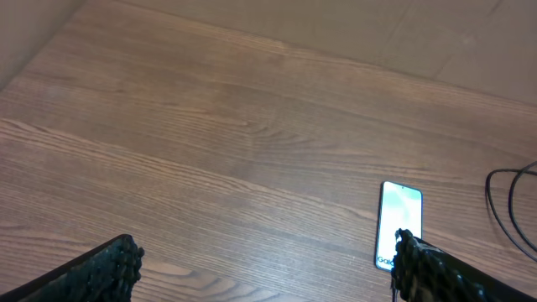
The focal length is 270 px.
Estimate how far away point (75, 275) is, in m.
0.07
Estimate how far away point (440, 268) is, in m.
0.07
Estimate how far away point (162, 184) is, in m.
0.47
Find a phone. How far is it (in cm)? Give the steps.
Pixel: (401, 197)
Edges: (378, 225), (421, 228)
Apparent size = sqrt((421 - 378)**2 + (228 - 225)**2) = 43 px
Real size ~ 7.7 cm
Depth = focal length * real size / apparent size = 270 * 7.7 / 43 = 48.3 cm
